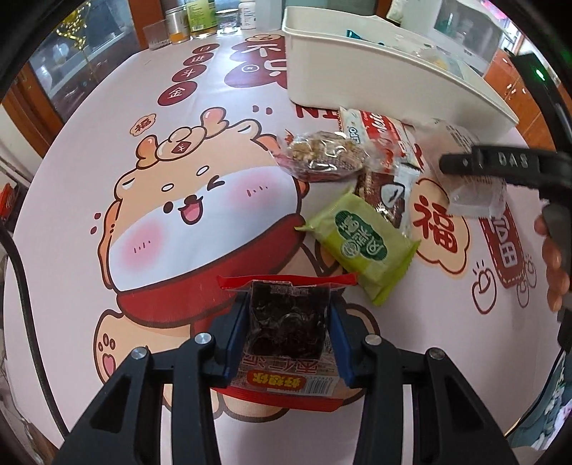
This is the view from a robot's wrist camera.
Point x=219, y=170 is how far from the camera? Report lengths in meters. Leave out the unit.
0.159
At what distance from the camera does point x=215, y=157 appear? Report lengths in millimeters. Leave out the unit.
164
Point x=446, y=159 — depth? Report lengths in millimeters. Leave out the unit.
136
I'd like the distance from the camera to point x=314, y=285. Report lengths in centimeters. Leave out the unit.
9.8
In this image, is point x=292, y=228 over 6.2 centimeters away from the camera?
Yes.
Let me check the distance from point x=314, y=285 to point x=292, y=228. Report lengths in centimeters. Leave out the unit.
5.4
